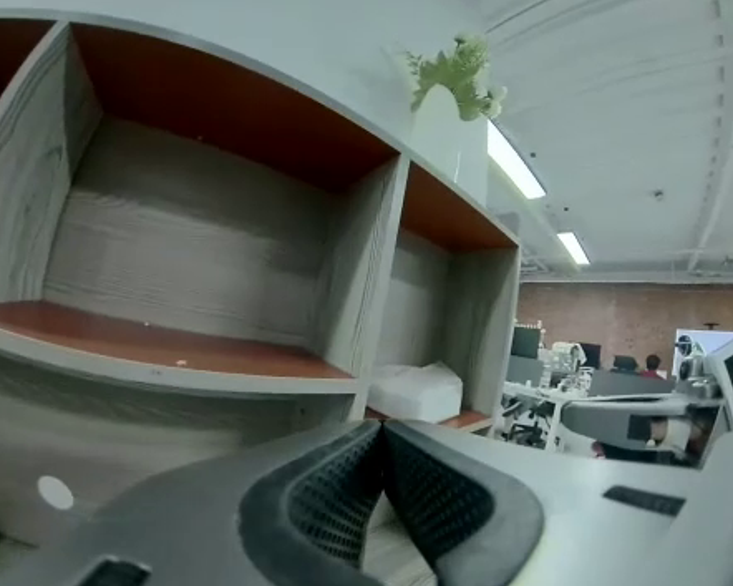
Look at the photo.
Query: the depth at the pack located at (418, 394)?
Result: Close to 257 millimeters.
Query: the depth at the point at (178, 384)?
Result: Close to 121 millimeters.
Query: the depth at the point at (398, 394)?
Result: Close to 271 millimeters.
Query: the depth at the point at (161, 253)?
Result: Close to 214 millimeters.
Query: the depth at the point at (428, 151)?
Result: Close to 292 millimeters.
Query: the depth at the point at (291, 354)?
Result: Close to 236 millimeters.
